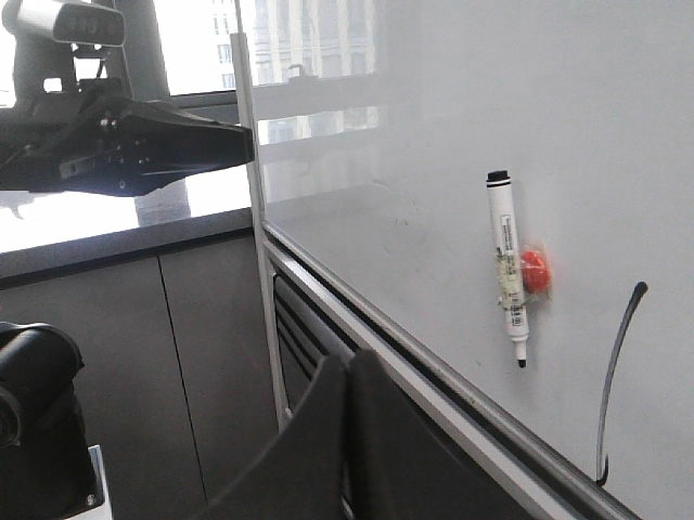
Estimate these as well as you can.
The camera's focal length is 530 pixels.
Q: Distance of the spot at (619, 156) from the lens?
(A) 57.4 cm (B) 13.8 cm (C) 28.2 cm
A: C
Q: Quick one: depth of the spot at (512, 226)?
(A) 16.3 cm (B) 34.0 cm
A: B
Q: What is the direct line distance between the spot at (553, 375) and the spot at (367, 30)?
(A) 125.2 cm (B) 239.4 cm (C) 65.5 cm (D) 34.3 cm
A: D
Q: distance from camera to the spot at (217, 245)?
(A) 68.7 cm (B) 99.7 cm (C) 144.7 cm (D) 47.4 cm
A: B
Q: Let me know the depth of the spot at (553, 375).
(A) 83.2 cm (B) 36.3 cm (C) 55.0 cm (D) 24.0 cm
A: B
Q: Which one is more distant from the lens: the spot at (91, 466) or the spot at (422, 35)?
(A) the spot at (422, 35) (B) the spot at (91, 466)
A: B
